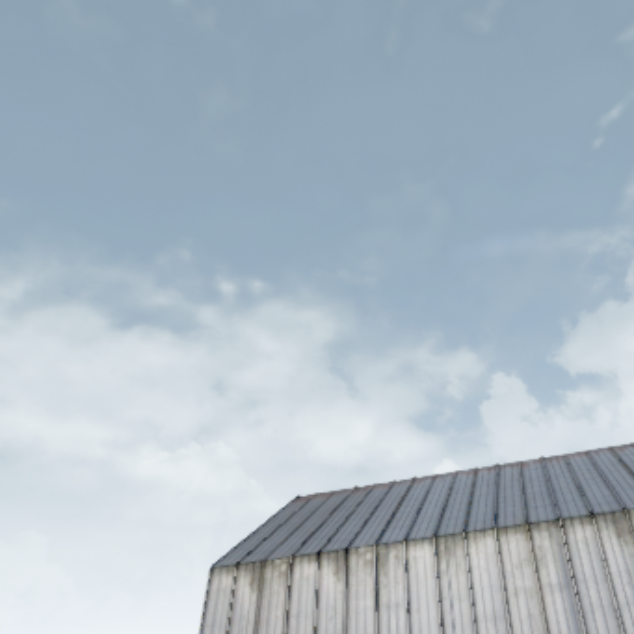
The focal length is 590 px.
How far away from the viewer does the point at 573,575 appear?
2349 centimetres

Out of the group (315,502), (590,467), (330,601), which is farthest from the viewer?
(315,502)

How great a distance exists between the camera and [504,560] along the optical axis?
25.0 meters

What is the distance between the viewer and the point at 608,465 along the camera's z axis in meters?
31.9

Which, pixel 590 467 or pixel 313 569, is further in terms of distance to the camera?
pixel 590 467

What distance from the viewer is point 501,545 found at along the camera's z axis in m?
25.5

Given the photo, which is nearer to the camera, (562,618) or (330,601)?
(562,618)

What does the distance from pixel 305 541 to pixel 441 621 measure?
895 cm

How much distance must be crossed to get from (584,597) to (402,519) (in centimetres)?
1040

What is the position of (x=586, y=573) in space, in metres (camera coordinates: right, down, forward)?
(11.45, 10.98, 23.33)

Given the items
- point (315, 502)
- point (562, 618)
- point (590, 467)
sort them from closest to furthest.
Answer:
point (562, 618)
point (590, 467)
point (315, 502)

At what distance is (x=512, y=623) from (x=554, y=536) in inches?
165

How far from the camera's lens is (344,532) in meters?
31.1

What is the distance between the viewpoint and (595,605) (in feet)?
73.6

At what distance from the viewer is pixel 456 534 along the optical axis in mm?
26621

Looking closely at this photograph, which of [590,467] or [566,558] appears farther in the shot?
[590,467]

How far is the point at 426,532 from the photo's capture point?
27819mm

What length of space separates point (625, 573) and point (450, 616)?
24.8ft

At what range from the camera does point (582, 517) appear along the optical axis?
81.6 feet

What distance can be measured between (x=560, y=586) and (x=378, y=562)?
27.1ft

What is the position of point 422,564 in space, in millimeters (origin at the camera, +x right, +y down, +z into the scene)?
(4971, 11510, 26330)

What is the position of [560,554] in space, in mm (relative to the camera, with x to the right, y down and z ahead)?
(10669, 10498, 24221)

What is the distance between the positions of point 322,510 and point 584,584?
1762cm
